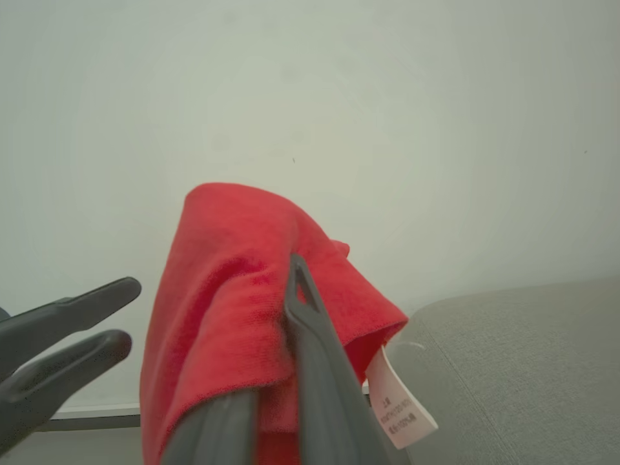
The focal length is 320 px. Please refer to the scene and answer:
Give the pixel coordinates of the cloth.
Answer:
(225,277)

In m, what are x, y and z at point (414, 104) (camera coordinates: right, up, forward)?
(0.178, 0.220, 0.553)

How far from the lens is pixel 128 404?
68.8 cm

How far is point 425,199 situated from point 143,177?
20.59 inches

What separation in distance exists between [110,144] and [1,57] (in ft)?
0.747

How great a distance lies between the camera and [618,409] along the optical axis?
11.63 inches

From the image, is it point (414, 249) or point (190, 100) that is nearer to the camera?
point (190, 100)

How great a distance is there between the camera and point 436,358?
1.450 feet

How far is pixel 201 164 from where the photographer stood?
0.558 m

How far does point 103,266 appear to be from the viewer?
1.960 feet

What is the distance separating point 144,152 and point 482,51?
599 millimetres

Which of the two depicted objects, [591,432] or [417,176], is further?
[417,176]

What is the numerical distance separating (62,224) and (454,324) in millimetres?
705

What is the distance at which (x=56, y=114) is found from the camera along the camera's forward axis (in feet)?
1.684

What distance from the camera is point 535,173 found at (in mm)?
597

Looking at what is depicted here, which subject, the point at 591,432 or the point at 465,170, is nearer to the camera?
the point at 591,432

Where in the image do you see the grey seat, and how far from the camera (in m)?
(555, 361), 0.369 m

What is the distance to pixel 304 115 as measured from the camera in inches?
21.57

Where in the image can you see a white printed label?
(400,400)

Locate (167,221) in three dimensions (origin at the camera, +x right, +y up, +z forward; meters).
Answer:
(-0.270, 0.021, 0.583)
